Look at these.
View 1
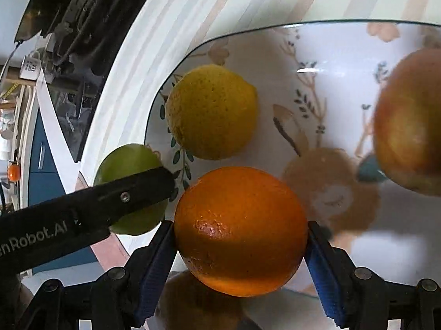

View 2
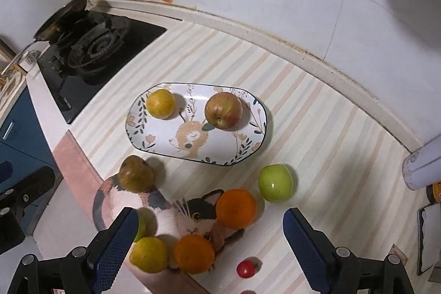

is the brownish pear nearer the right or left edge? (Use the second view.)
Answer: Left.
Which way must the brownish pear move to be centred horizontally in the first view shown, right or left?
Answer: Left.
